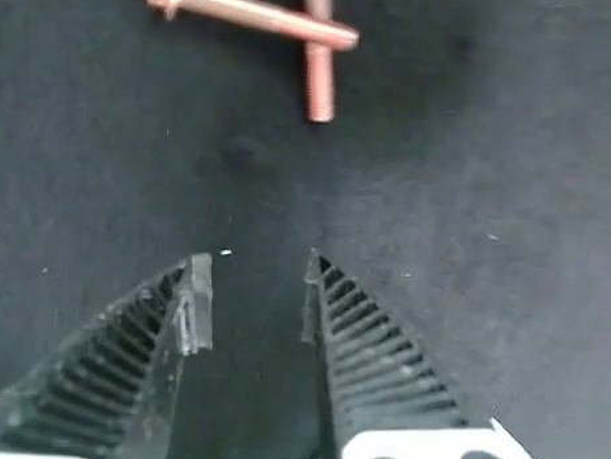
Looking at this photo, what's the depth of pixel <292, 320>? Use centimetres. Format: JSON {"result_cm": 27.2}
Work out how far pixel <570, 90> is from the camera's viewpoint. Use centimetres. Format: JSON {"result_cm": 26.7}
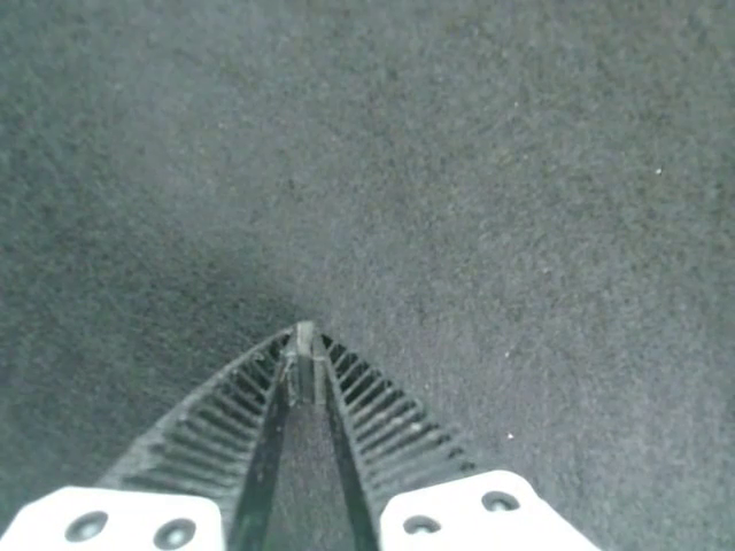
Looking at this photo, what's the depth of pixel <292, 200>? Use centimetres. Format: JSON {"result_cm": 15.2}
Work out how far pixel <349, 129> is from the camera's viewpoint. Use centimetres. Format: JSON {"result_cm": 15.2}
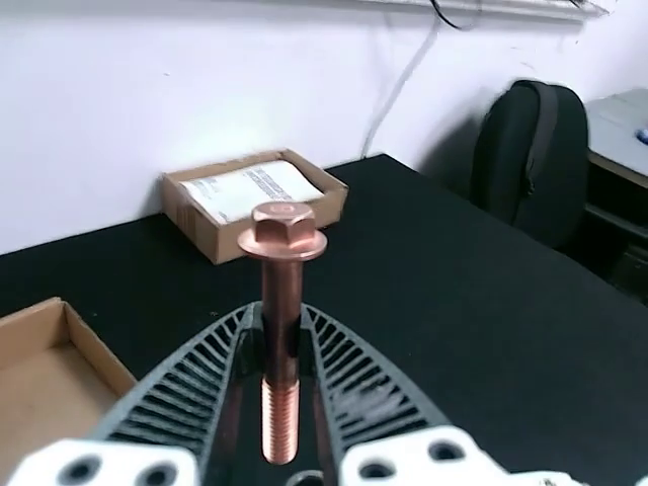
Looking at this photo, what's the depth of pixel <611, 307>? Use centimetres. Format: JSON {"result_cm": 58.2}
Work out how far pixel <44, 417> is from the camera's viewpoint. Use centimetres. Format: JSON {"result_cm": 30.4}
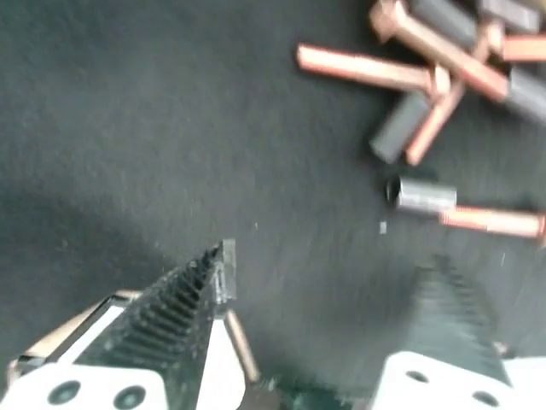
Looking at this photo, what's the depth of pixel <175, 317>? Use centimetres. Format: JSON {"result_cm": 9.5}
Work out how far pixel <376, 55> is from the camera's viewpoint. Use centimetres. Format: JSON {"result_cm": 20.5}
